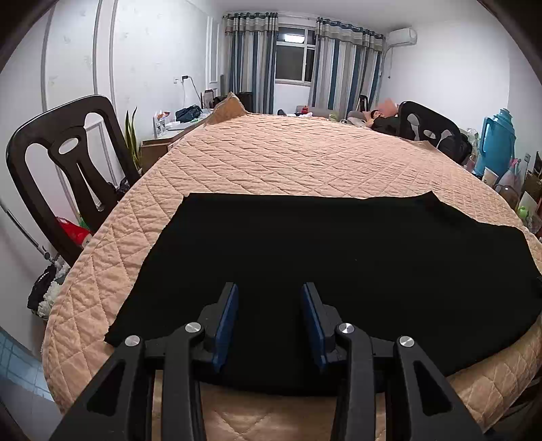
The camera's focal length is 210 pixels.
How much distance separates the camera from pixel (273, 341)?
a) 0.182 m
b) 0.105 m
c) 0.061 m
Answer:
b) 0.105 m
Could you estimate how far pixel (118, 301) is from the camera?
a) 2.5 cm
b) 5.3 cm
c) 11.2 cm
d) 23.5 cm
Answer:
c) 11.2 cm
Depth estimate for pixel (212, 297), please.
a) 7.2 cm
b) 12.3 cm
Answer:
b) 12.3 cm
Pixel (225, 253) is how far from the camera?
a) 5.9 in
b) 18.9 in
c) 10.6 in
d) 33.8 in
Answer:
a) 5.9 in
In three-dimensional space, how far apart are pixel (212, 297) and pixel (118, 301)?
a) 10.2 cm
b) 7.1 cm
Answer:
b) 7.1 cm
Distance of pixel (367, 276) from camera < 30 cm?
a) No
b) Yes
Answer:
b) Yes
